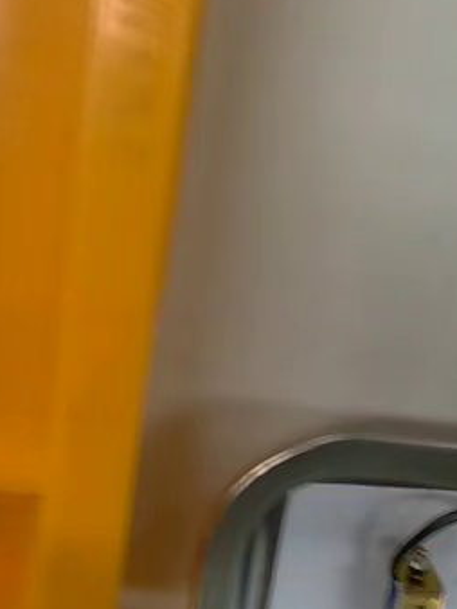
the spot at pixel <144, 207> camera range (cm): 12.3
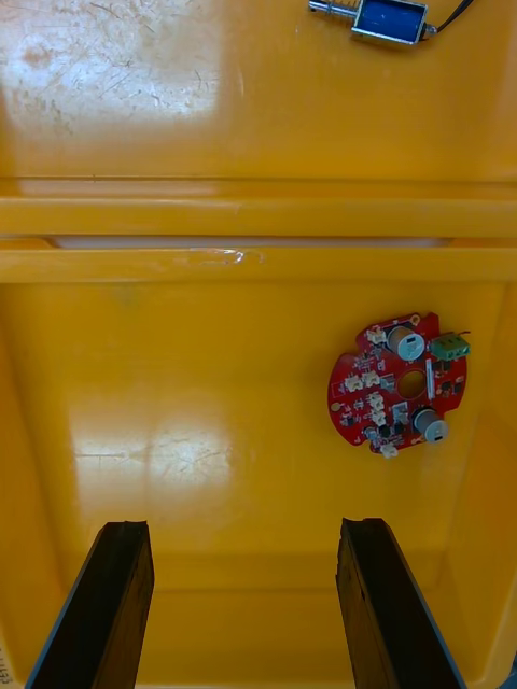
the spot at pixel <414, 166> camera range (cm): 22.3
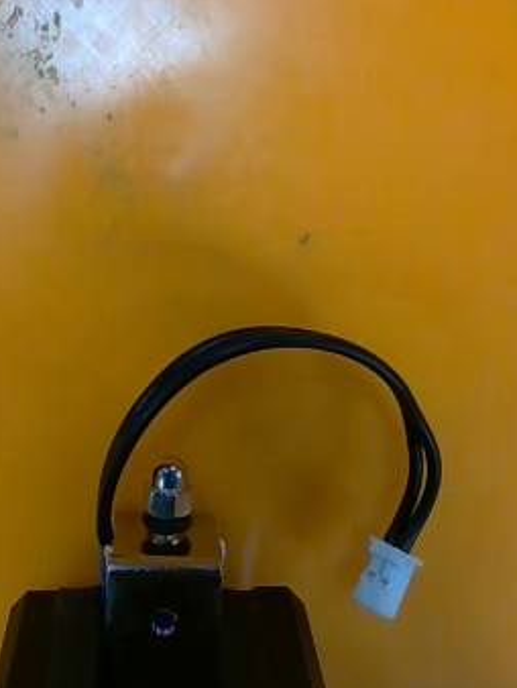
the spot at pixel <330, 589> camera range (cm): 11.5
